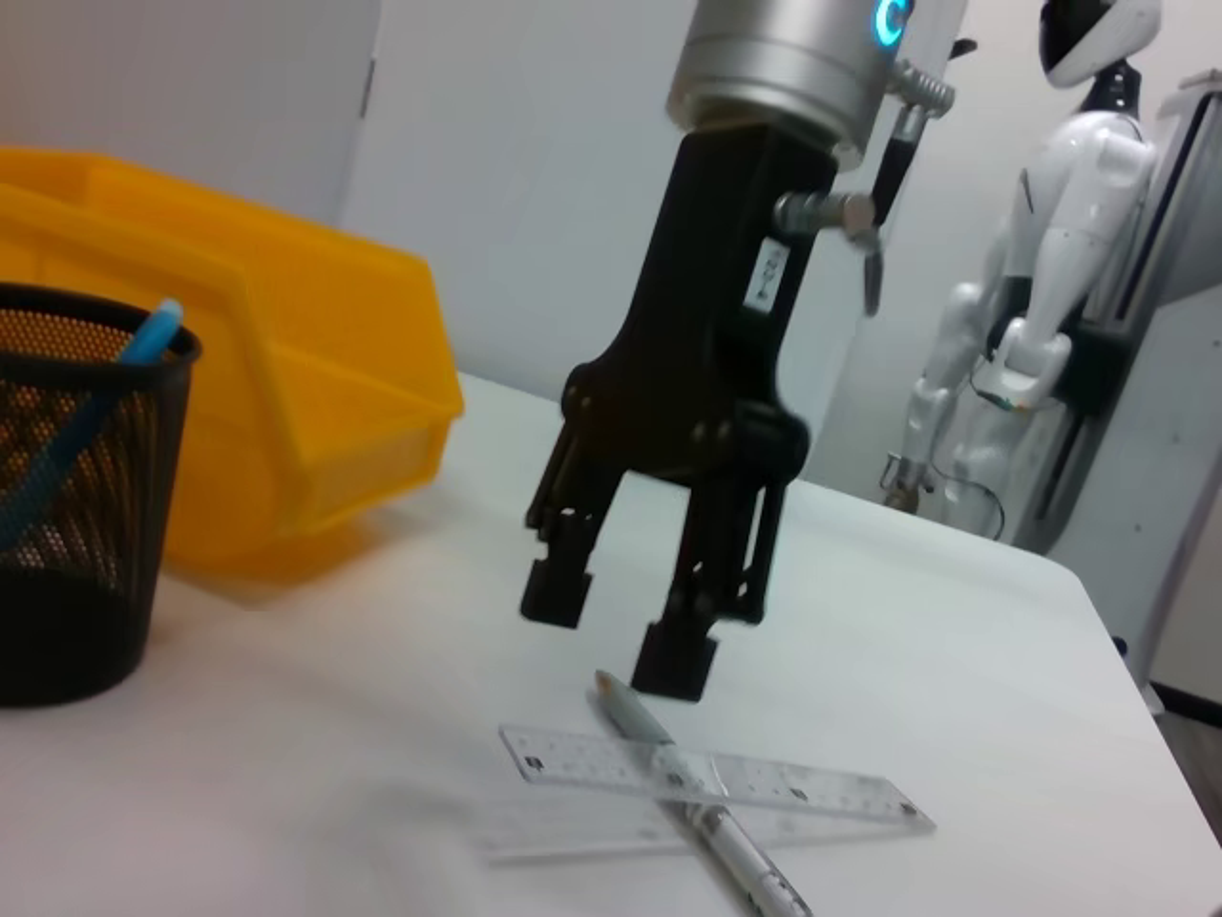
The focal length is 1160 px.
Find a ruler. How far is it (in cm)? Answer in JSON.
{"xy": [575, 759], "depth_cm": 35.0}
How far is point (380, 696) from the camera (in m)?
0.39
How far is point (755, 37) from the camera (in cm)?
29.7
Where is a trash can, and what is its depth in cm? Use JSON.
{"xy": [289, 440], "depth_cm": 41.2}
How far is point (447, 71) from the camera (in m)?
0.87
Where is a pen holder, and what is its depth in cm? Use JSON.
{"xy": [77, 518], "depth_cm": 32.8}
